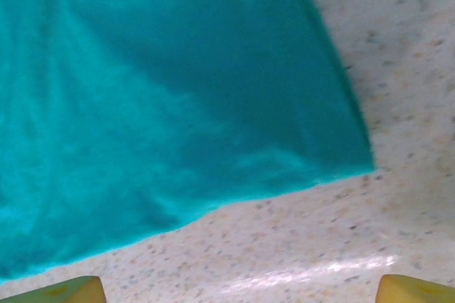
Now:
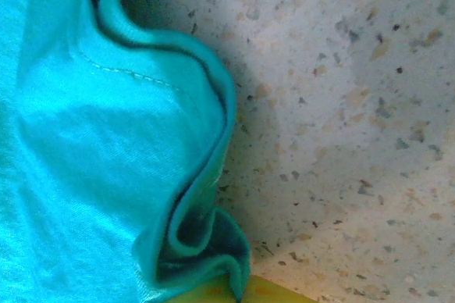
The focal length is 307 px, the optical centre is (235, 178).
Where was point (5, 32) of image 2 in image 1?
out of view
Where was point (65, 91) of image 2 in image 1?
out of view
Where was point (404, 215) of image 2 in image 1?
[397, 55]
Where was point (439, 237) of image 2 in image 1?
[419, 69]
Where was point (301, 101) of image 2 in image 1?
out of view
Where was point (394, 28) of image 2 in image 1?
out of view
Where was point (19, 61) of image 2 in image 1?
out of view
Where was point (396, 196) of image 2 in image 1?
[392, 40]
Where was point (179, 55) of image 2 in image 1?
out of view
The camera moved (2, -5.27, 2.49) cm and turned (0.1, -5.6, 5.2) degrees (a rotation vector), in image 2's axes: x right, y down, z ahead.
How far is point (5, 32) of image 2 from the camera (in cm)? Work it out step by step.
Match in image 1: out of view, so can't triangulate
Estimated depth ≈ 10.4 cm
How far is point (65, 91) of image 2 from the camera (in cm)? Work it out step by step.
Match in image 1: out of view, so can't triangulate
Estimated depth ≈ 9.7 cm
